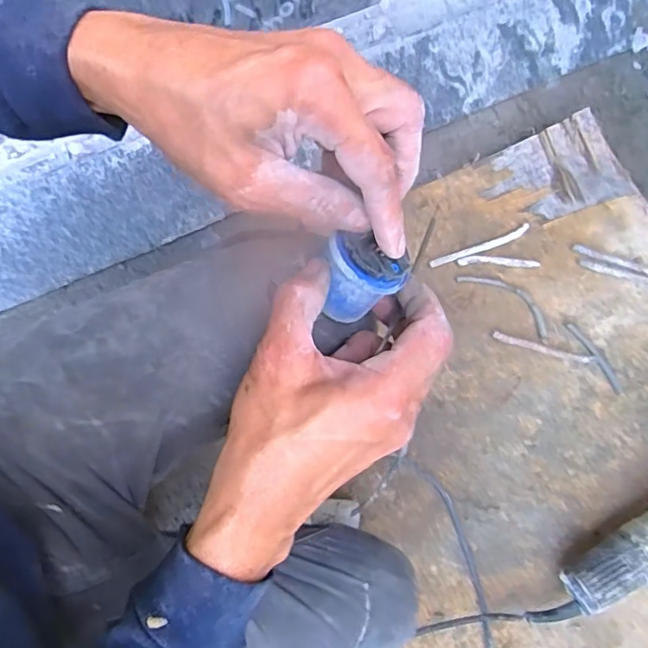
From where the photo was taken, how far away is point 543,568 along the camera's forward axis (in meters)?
0.678

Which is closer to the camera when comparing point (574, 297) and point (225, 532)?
point (225, 532)

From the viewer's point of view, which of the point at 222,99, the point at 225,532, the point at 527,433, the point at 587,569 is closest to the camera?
the point at 222,99

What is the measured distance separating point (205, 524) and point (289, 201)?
0.514ft

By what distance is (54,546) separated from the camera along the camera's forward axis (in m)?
0.379

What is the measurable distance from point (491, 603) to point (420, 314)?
1.748 ft

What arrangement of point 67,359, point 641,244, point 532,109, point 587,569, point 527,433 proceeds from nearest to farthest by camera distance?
point 67,359 < point 587,569 < point 527,433 < point 641,244 < point 532,109

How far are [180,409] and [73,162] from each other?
0.559 metres

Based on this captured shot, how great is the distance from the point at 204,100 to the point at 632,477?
0.726 m

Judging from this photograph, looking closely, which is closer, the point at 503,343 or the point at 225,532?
the point at 225,532

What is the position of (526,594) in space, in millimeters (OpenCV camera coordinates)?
(245, 327, 665)

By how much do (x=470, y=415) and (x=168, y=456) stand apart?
0.484 metres

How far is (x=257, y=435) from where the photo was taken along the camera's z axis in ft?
0.859

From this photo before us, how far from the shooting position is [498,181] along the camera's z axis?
885 millimetres

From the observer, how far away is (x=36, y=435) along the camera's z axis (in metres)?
0.351

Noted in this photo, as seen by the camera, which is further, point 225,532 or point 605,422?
point 605,422

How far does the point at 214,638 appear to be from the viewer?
0.250m

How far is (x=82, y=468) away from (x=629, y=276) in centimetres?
78.5

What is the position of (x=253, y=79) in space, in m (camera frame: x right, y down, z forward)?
(-0.029, -0.101, 0.227)

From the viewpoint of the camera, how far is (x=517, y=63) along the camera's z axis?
908 mm

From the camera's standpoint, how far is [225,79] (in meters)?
0.227

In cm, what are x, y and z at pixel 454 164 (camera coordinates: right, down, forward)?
(21.7, -26.6, 91.5)

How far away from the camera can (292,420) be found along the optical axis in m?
0.259
